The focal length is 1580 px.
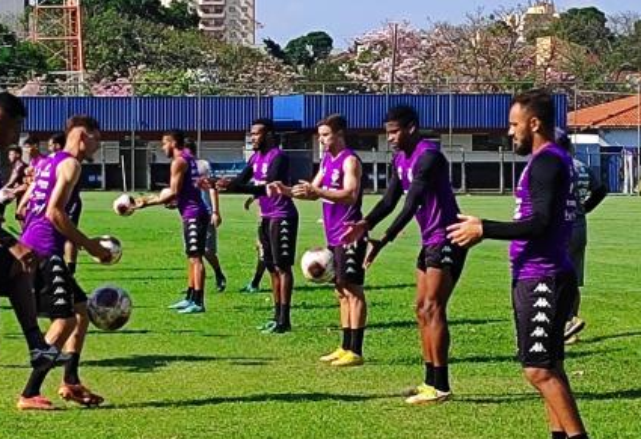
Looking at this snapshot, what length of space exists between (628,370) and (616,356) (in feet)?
2.84

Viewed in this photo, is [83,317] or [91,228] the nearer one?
[83,317]

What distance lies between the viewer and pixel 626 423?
36.0 ft

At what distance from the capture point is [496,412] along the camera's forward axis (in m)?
11.4

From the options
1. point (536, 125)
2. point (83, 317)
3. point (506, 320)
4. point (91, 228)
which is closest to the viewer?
point (536, 125)

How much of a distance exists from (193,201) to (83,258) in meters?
8.12

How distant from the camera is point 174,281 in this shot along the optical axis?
23.1 meters

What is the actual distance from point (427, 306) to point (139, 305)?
8065 mm

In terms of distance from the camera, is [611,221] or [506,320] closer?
[506,320]

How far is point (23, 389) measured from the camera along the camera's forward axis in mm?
12055

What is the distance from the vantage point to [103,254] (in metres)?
10.6

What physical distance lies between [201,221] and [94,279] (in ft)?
14.3

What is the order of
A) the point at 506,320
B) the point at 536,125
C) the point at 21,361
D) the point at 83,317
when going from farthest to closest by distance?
the point at 506,320, the point at 21,361, the point at 83,317, the point at 536,125

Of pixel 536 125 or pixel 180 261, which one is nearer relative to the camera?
pixel 536 125

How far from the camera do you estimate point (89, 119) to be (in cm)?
1143

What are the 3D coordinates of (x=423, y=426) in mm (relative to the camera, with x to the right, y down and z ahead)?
(684, 1384, 10759)

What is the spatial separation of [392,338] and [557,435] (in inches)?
265

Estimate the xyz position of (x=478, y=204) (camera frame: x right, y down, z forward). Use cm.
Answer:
(568, -55, 5736)

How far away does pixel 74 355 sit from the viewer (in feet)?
37.7

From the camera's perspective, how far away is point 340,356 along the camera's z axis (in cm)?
1391

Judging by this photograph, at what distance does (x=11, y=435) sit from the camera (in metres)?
10.2

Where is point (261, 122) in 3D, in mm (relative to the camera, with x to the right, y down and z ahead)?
(-627, -1030, 16871)

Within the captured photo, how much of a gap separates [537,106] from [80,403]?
4319mm
